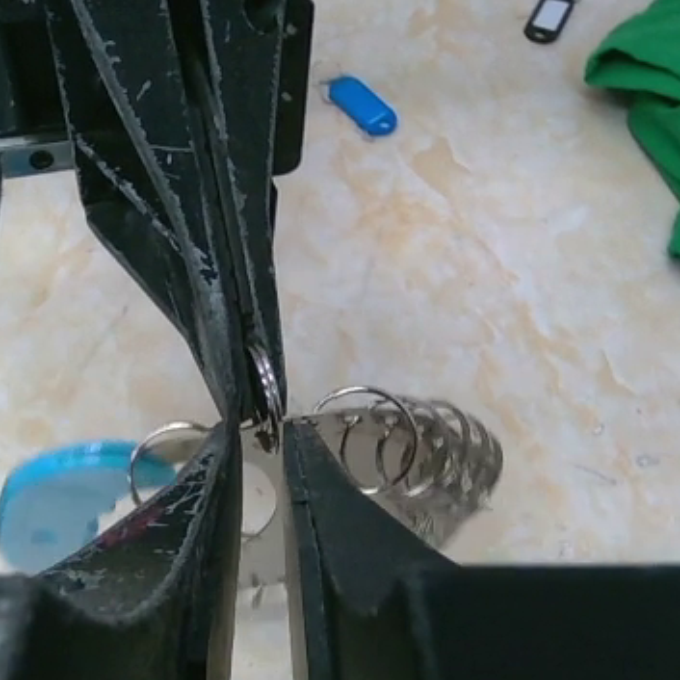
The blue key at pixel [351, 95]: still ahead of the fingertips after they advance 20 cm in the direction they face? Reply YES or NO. YES
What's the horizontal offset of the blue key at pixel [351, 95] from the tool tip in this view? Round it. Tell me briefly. That's 4 cm to the right.
